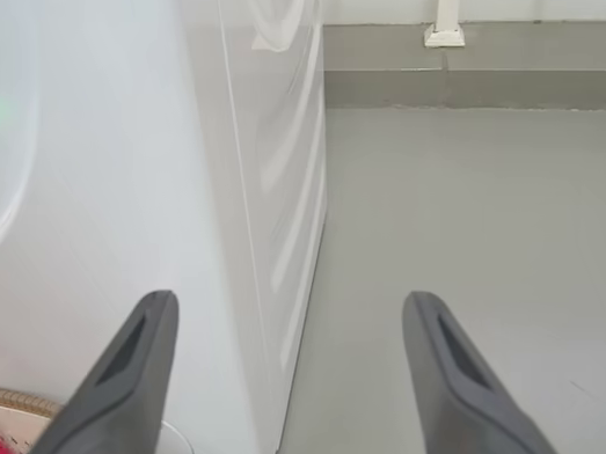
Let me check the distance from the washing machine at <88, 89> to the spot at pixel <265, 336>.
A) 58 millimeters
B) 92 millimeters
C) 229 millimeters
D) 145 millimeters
C)
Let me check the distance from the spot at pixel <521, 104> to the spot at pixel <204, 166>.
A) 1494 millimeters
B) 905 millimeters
B)
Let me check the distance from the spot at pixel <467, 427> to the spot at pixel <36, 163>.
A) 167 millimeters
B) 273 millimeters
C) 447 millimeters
B)
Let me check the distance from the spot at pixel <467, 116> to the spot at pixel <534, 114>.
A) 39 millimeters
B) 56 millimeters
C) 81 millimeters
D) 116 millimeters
D)
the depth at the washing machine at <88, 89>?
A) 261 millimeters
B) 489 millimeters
A)
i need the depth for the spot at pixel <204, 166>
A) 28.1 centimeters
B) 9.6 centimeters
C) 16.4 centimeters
A)
